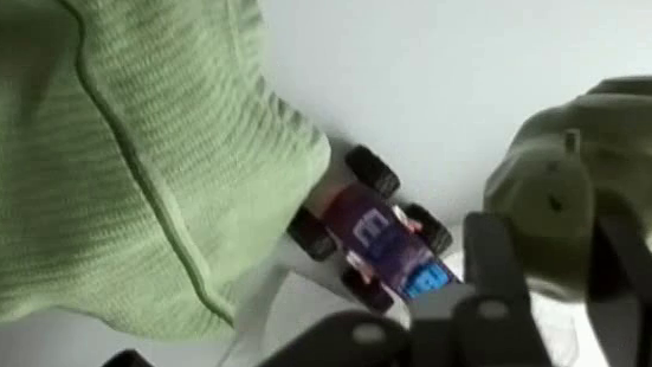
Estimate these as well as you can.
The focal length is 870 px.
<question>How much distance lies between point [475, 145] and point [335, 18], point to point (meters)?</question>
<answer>About 0.094 m</answer>
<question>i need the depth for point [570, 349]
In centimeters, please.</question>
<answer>About 45.4 cm</answer>
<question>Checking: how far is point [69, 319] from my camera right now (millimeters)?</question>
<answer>About 374 mm</answer>
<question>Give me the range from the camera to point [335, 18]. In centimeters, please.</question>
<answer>About 38.3 cm</answer>
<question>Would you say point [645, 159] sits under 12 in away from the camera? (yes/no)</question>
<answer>Yes</answer>
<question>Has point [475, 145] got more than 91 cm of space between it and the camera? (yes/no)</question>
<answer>No</answer>
